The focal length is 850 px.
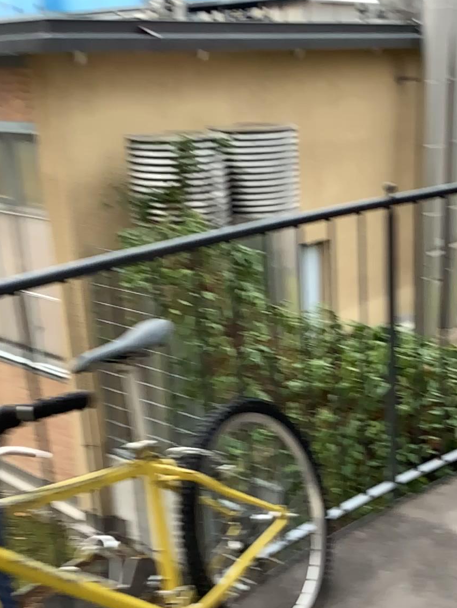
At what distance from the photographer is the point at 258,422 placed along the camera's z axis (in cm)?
230

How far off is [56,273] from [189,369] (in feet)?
1.49

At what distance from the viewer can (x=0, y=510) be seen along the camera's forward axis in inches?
60.9

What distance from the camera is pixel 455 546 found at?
2496 mm

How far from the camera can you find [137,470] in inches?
73.0

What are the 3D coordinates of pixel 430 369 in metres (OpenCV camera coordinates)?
(0.70, 0.23, 2.89)

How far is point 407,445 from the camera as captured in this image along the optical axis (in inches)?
113

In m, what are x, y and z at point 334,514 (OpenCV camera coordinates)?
(0.33, 0.65, 2.59)

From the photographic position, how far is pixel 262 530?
214 cm

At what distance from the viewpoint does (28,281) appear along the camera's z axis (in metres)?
1.85

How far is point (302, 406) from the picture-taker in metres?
2.54

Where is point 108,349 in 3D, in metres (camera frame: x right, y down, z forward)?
(-0.26, 0.10, 1.89)

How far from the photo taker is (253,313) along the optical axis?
233cm
